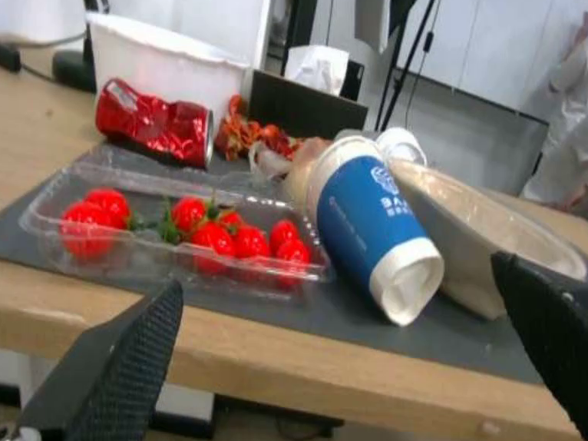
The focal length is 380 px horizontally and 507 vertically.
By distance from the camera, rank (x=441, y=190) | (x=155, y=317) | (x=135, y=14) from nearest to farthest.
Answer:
(x=155, y=317) → (x=441, y=190) → (x=135, y=14)

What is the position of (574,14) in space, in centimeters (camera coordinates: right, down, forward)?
(187.2, -102.7, 246.2)

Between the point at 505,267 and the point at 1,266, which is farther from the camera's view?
the point at 1,266

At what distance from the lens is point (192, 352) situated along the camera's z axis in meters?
0.210

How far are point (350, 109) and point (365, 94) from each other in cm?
219.9

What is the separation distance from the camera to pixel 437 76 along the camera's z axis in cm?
255.3

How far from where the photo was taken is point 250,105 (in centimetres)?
69.8

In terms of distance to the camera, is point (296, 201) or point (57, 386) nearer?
point (57, 386)

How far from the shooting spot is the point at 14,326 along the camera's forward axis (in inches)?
7.87

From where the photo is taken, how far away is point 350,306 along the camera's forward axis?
0.287 metres

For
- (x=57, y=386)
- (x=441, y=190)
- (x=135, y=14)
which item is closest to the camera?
(x=57, y=386)

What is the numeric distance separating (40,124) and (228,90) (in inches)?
8.59

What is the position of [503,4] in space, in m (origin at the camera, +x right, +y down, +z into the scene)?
(1.369, -1.053, 2.431)

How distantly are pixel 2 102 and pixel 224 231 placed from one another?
1.169ft

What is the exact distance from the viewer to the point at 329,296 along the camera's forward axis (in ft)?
0.949

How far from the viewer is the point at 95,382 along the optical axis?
7.5cm

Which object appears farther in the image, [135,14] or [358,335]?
[135,14]

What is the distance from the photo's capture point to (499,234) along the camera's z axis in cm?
38.2

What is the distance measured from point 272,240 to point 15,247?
169 millimetres

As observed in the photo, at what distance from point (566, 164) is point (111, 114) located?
2134 millimetres

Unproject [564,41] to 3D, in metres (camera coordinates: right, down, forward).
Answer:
(1.842, -0.914, 2.506)

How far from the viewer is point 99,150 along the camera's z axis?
0.394 metres
